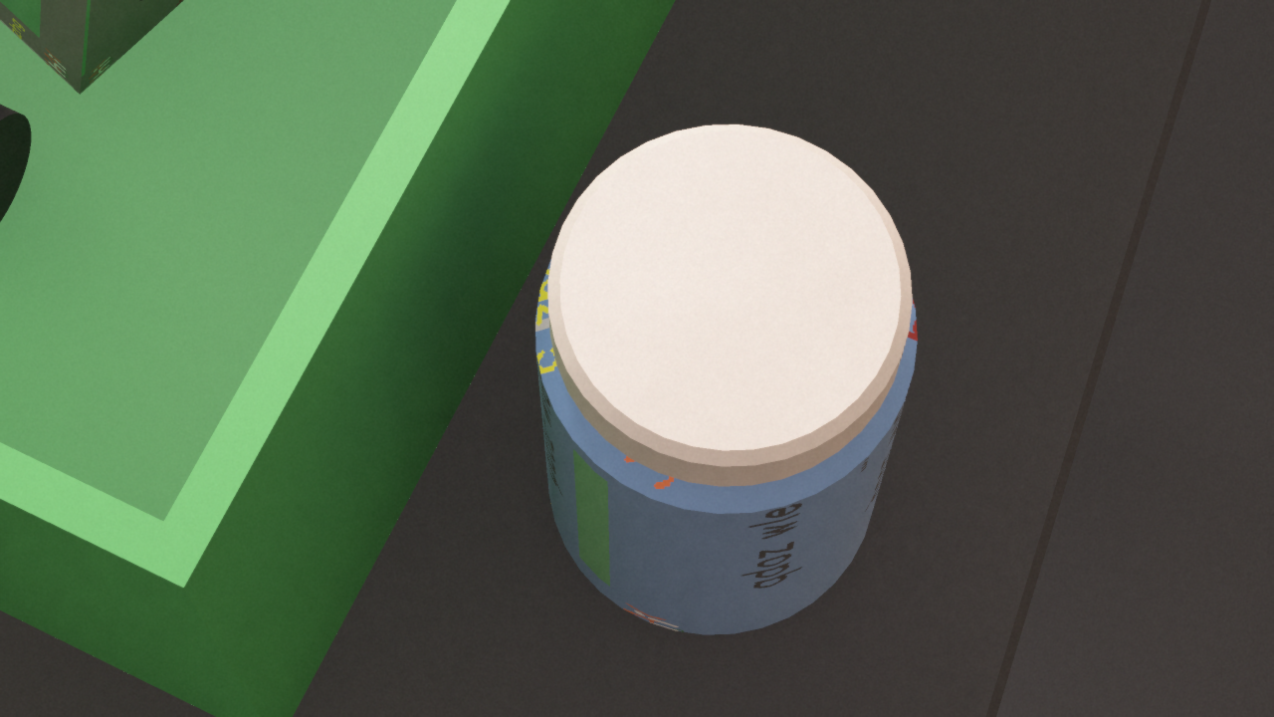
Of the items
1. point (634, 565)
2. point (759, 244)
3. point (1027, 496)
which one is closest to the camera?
point (759, 244)

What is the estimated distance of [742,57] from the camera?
58.9 centimetres

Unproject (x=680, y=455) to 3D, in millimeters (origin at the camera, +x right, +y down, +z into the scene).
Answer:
(7, 15, 448)

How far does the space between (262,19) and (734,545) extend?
0.174 meters

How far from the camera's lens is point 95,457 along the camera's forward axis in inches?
21.93

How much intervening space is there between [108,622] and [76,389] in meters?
0.078

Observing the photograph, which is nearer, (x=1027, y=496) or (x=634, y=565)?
(x=634, y=565)

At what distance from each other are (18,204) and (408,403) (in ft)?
0.350

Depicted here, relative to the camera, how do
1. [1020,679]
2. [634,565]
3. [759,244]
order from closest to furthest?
1. [759,244]
2. [634,565]
3. [1020,679]

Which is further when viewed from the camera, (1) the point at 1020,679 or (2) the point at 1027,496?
(1) the point at 1020,679

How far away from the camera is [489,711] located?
21.42 inches

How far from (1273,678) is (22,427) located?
32.24 inches

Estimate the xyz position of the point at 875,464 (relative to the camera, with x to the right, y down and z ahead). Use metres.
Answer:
(0.040, 0.018, 0.482)

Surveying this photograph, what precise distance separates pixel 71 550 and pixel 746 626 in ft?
0.478

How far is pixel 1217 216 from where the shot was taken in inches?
52.48

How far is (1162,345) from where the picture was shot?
131.2 centimetres

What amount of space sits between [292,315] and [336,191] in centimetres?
13.6

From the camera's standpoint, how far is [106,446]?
55.8cm

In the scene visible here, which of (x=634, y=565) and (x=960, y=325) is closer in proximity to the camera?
(x=634, y=565)

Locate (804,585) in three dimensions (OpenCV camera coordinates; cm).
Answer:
(3.1, 4.2, 52.5)

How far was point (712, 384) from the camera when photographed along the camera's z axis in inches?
17.71

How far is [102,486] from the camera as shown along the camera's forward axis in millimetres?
555

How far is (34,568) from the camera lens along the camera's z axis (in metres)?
0.480
